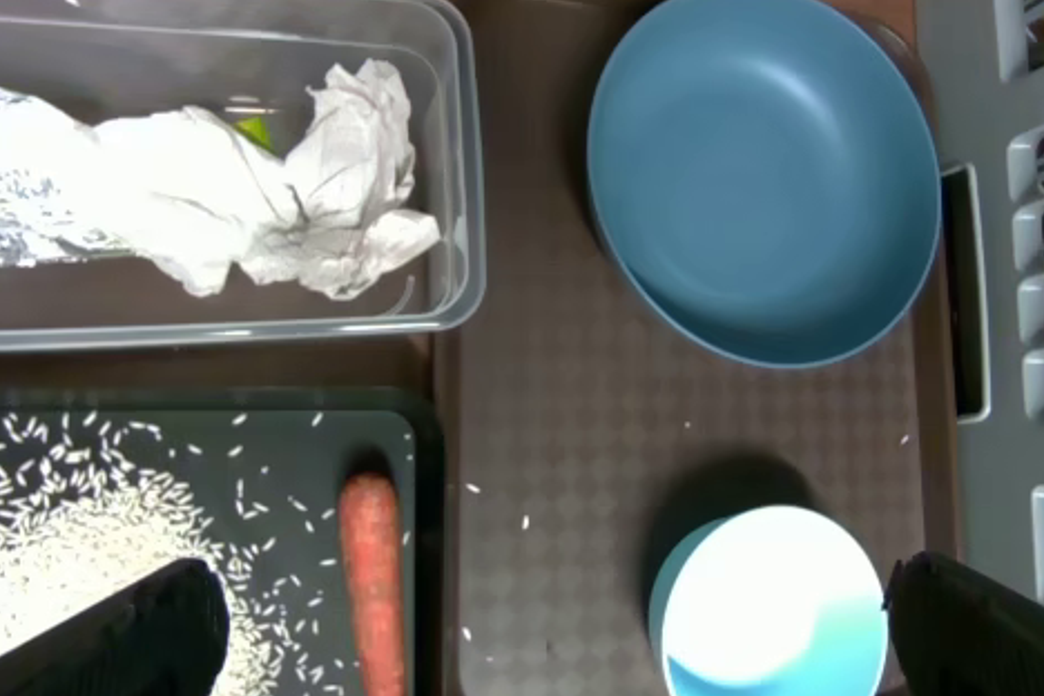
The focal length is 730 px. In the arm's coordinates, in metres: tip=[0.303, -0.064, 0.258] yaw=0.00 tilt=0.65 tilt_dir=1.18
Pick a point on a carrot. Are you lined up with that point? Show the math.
Carrot: pixel (364, 500)
Where the gripper would land if lowered straight down: (393, 482)
Error right in the image ≈ -0.013 m
Error up in the image ≈ -0.007 m
Image right, in the arm's axes = (cos(yaw), sin(yaw)) = (cos(0.00), sin(0.00)) = (1.000, 0.000)
Image up, in the arm's axes = (-sin(yaw), cos(yaw)) = (0.000, 1.000)
Move = error right * image right + error up * image up = -0.013 * (1.000, 0.000) + (-0.007) * (0.000, 1.000) = (-0.013, -0.007) m
Goal = tip + move = (0.303, -0.064) + (-0.013, -0.007) = (0.290, -0.071) m
Distance to move = sqrt((-0.013)^2 + (-0.007)^2) = 0.015 m
Lined up (within 0.02 m)? 0.015 < 0.02, so yes
